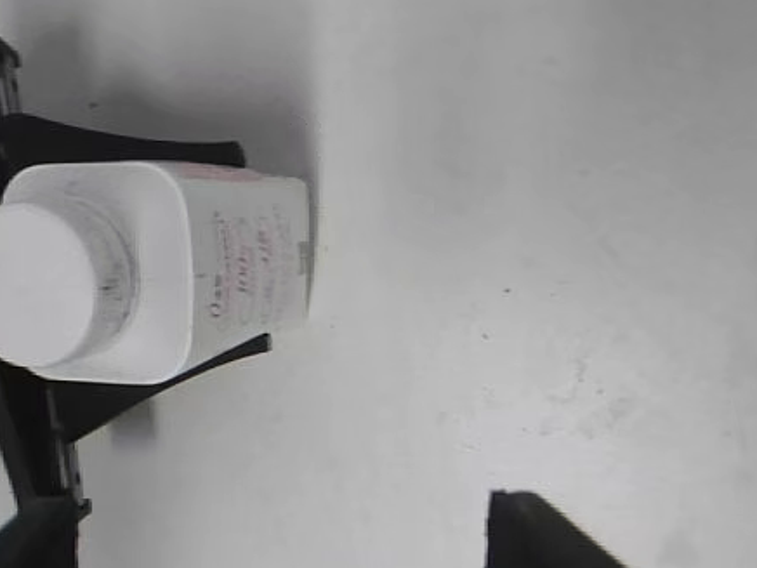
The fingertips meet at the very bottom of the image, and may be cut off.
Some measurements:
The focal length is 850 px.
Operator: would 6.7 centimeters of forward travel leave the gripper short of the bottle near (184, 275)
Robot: Yes
